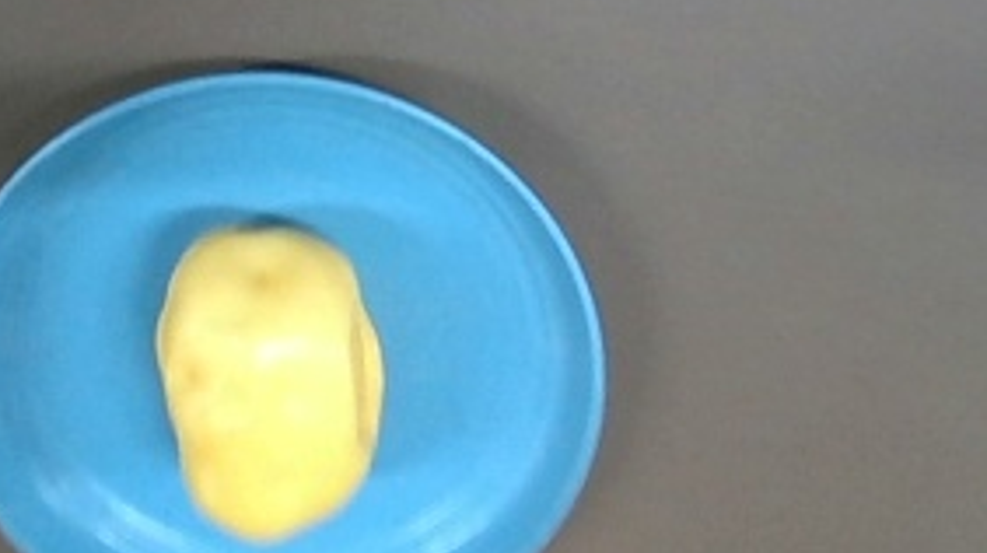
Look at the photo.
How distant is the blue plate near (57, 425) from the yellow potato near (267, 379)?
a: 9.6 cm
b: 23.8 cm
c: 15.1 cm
a
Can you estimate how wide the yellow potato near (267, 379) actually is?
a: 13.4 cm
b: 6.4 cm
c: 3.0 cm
b
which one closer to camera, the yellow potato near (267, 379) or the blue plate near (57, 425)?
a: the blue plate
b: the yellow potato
b
